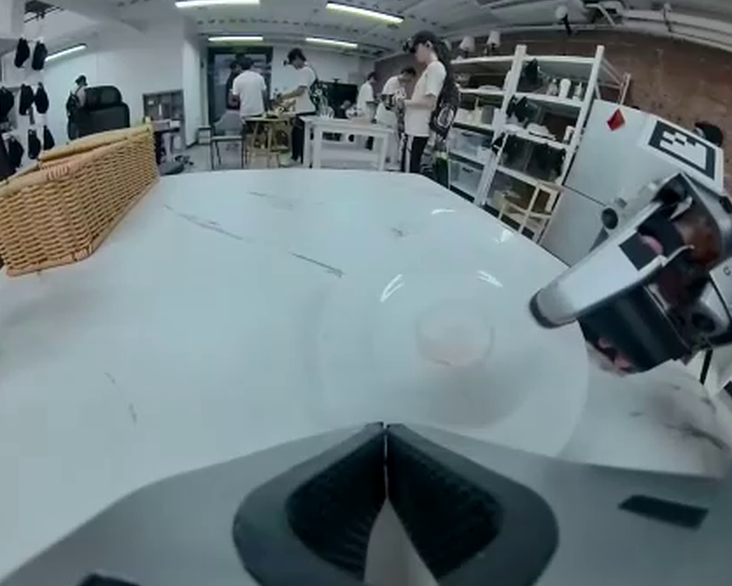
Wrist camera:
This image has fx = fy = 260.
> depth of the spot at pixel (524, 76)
206.2 cm
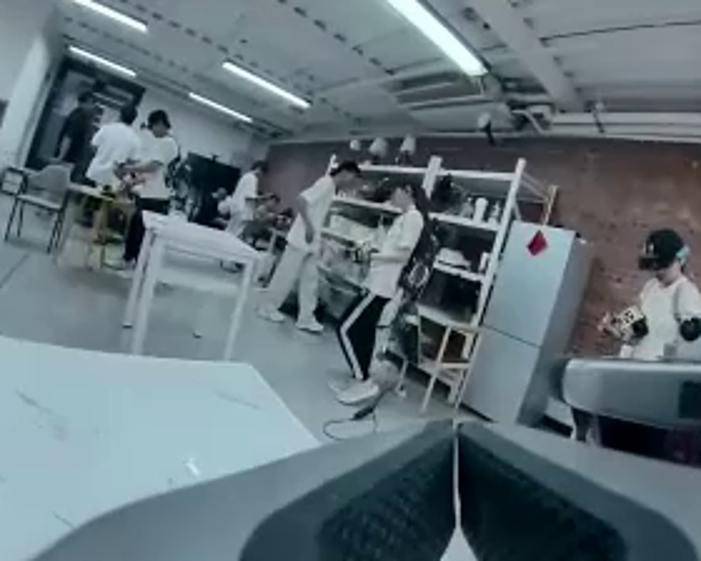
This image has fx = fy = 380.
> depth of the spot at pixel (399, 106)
416.1 cm
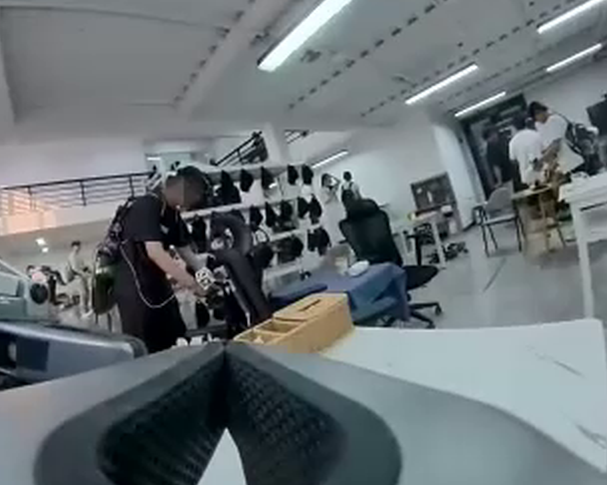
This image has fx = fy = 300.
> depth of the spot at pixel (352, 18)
268.3 cm
